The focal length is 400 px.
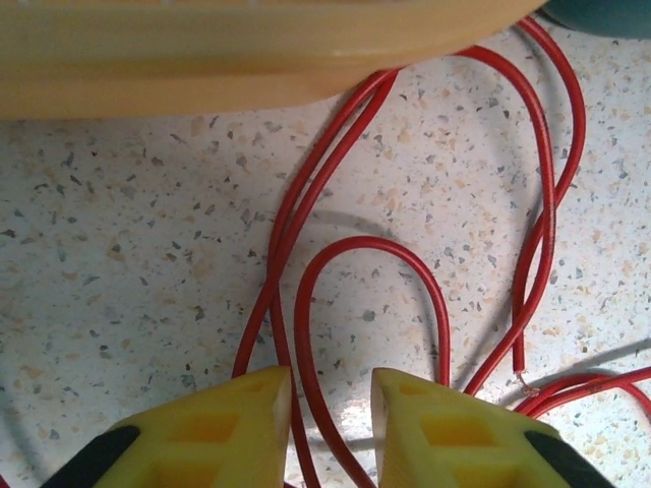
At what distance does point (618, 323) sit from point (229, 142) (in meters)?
0.138

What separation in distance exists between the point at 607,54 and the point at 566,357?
3.87 inches

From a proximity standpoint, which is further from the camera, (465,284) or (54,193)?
(465,284)

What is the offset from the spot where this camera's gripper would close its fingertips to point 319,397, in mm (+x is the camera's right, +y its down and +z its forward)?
(-3, 6, 11)

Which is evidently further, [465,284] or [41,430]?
[465,284]

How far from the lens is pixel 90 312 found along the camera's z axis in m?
0.095

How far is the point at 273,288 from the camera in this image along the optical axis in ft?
0.337

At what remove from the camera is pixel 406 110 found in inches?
4.37

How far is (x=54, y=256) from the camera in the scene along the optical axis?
0.305 feet

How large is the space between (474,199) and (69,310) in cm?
11.2

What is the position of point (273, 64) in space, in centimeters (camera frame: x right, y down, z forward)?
(-0.6, -1.9, 4.3)

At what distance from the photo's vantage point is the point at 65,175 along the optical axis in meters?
0.093

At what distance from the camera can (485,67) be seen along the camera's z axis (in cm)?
11.6

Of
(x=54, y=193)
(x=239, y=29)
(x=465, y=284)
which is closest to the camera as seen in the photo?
(x=239, y=29)

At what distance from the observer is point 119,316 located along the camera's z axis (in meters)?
0.097

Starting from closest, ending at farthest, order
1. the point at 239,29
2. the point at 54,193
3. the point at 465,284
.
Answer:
the point at 239,29 → the point at 54,193 → the point at 465,284

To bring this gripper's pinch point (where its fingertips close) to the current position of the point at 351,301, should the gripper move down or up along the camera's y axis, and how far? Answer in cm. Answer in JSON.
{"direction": "up", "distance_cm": 1.8}

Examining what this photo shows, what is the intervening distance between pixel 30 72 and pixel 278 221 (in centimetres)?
6.7

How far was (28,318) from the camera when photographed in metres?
0.092

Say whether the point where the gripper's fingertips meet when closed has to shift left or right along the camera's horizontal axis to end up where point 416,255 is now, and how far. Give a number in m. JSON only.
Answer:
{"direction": "right", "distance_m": 0.024}

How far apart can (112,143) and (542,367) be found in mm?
140

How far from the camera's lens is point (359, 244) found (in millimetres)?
107

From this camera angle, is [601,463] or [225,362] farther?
[601,463]

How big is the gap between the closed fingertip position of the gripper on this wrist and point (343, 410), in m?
0.023

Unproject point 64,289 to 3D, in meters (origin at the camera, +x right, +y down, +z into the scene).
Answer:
(-0.062, 0.011, 0.094)

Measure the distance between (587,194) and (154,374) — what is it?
0.457ft

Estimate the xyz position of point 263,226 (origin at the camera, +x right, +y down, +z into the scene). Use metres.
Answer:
(-0.016, -0.005, 0.104)
